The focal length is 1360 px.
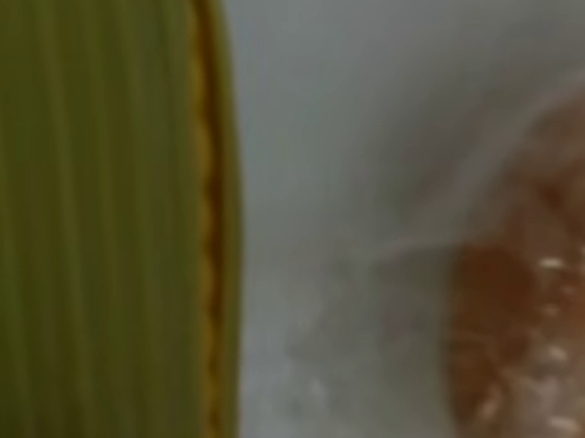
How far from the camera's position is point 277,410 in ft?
0.584

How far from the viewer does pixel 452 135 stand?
0.175 meters

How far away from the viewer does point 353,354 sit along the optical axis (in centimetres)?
17.8

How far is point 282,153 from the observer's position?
17.3cm

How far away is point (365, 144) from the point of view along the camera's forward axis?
0.175 metres

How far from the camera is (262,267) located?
0.174 m

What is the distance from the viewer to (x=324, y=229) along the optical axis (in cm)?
17.5

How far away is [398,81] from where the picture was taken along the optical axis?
0.174 meters
